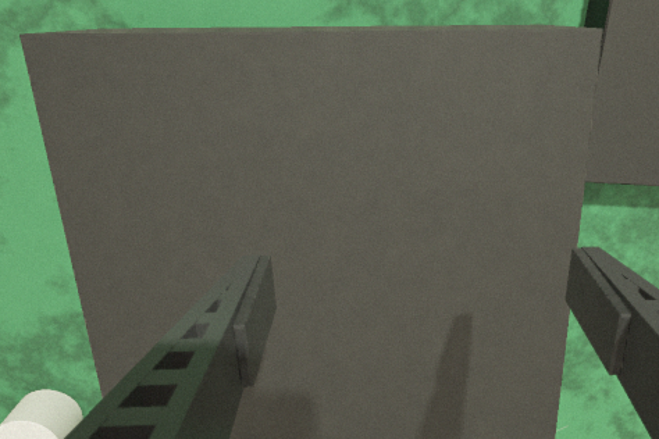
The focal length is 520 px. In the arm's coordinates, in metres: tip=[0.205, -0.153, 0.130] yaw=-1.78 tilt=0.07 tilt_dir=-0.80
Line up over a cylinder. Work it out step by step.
Cylinder: at (41, 417)
Going straight down, the gripper lands at: (400, 193)
Gap right in the image ≈ -0.172 m
Gap up in the image ≈ -0.123 m
Image right, in the arm's axes = (cos(yaw), sin(yaw)) = (cos(-1.78), sin(-1.78)) = (-0.208, -0.978)
Image up, in the arm's axes = (-sin(yaw), cos(yaw)) = (0.978, -0.208)
Move = gap right · image right + gap up · image up = -0.172 · (-0.208, -0.978) + (-0.123) · (0.978, -0.208) = (-0.085, 0.194) m
Target = tip + move = (0.205, -0.153) + (-0.085, 0.194) = (0.120, 0.041) m
Distance to move = √((-0.085)² + 0.194²) = 0.212 m
Lined up before the move (within 0.02 m)? 0.212 ≥ 0.02, so no
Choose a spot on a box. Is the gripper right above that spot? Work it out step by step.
Box: at (349, 203)
Going straight down, the gripper lands at: (400, 193)
Gap right in the image ≈ -0.019 m
Gap up in the image ≈ -0.003 m
Image right, in the arm's axes = (cos(yaw), sin(yaw)) = (cos(-1.78), sin(-1.78)) = (-0.208, -0.978)
Image up, in the arm's axes = (-sin(yaw), cos(yaw)) = (0.978, -0.208)
Move = gap right · image right + gap up · image up = -0.019 · (-0.208, -0.978) + (-0.003) · (0.978, -0.208) = (0.001, 0.019) m
Target = tip + move = (0.205, -0.153) + (0.001, 0.019) = (0.206, -0.134) m
Distance to move = √(0.001² + 0.019²) = 0.019 m
Lined up (within 0.02 m)? 0.019 < 0.02, so yes
